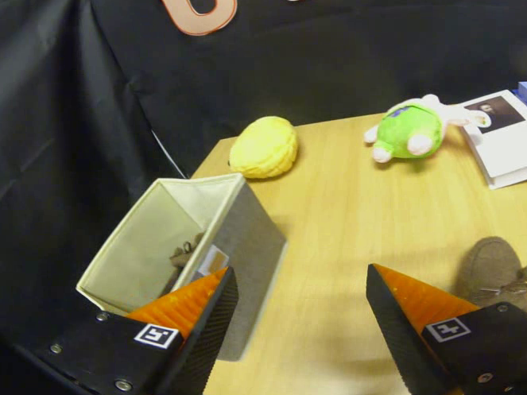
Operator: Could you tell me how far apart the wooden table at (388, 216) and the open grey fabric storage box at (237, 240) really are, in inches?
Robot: My estimate is 9.4 inches.
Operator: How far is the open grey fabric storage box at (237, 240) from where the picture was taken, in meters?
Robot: Roughly 0.293 meters.
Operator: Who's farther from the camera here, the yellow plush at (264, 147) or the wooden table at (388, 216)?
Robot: The yellow plush is the farther one.
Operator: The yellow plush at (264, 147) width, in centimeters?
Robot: Close to 14.8 centimeters.
